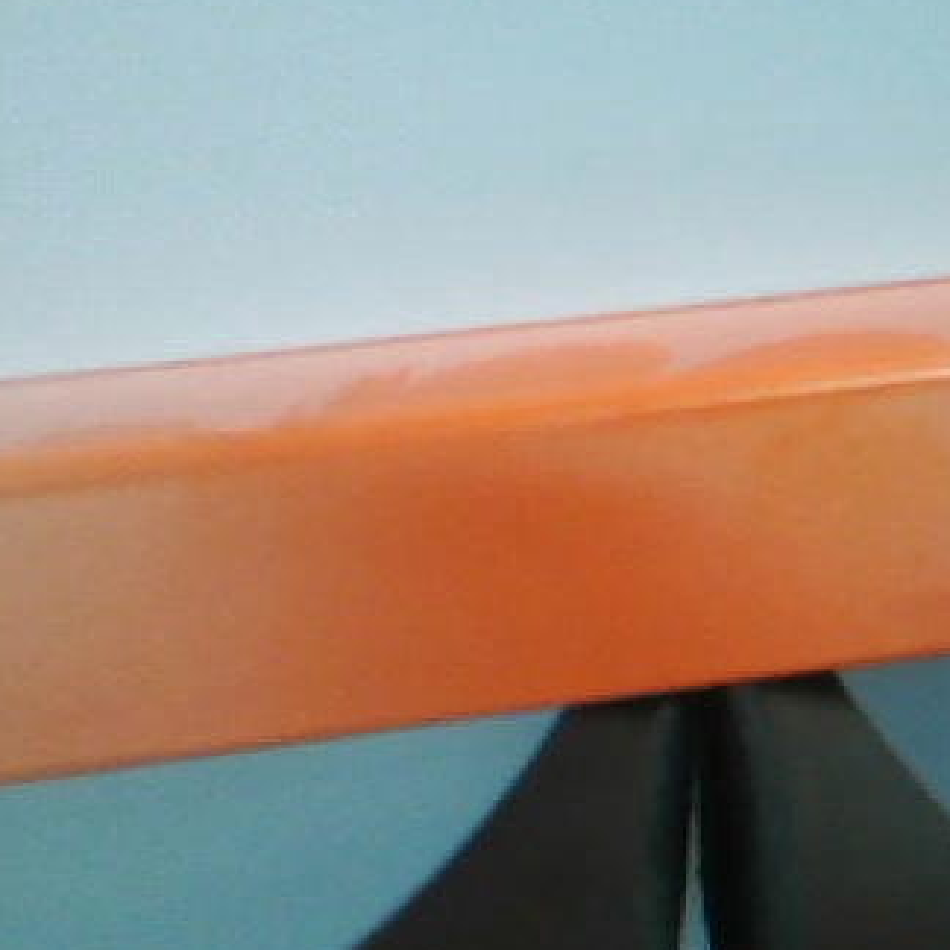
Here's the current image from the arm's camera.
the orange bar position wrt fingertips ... left by 41 mm, up by 21 mm, back by 17 mm
